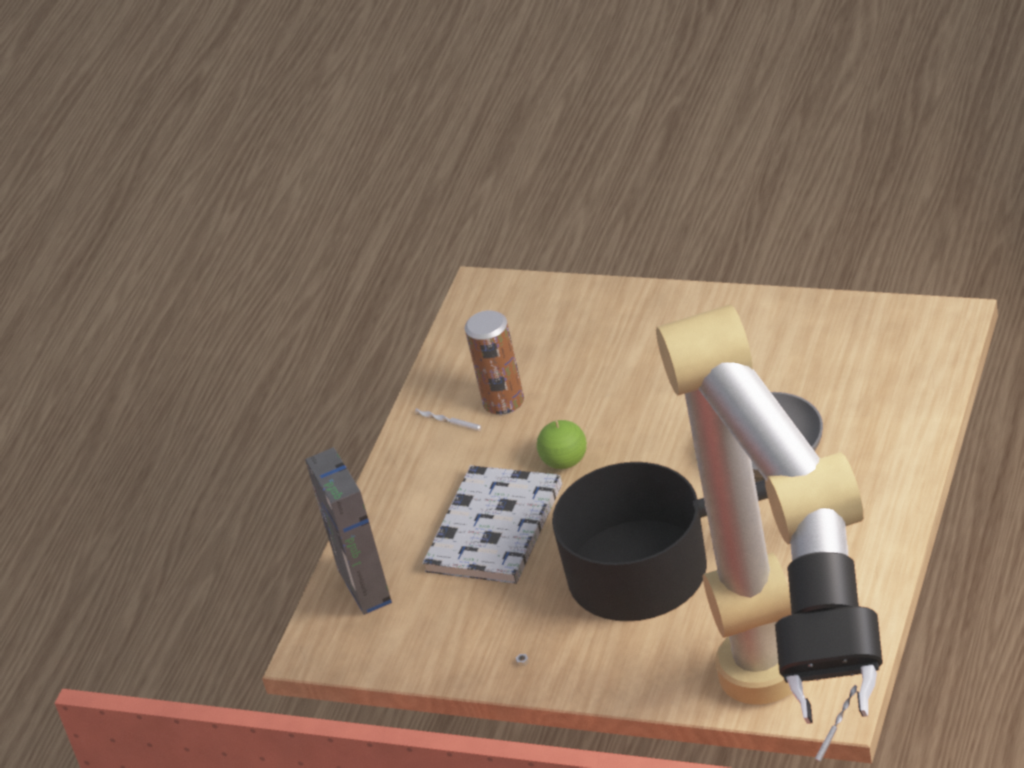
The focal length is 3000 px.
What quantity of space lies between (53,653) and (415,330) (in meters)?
0.849

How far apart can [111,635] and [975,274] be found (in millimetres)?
1494

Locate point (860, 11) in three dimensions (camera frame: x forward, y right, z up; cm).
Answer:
(544.0, 63.3, 67.7)

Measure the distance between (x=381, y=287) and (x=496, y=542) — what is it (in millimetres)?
1576

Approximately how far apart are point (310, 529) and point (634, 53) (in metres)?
1.280

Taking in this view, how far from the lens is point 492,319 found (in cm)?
367.9

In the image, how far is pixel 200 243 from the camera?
207.00 inches

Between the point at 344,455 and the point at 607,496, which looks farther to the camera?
the point at 344,455

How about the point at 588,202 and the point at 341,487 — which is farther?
the point at 588,202

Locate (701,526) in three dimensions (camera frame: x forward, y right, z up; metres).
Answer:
(3.448, 0.218, -0.164)

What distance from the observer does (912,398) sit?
3.639 metres

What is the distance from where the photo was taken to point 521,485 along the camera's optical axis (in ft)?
11.876

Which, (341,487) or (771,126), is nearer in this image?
(341,487)

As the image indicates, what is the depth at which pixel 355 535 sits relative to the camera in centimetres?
344.4

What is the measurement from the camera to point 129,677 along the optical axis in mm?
4473

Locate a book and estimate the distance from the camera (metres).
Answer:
[493,524], 3.577 metres

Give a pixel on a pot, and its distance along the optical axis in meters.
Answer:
(632, 540), 3.531 meters

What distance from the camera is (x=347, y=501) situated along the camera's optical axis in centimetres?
341.0

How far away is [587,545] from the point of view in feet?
11.608
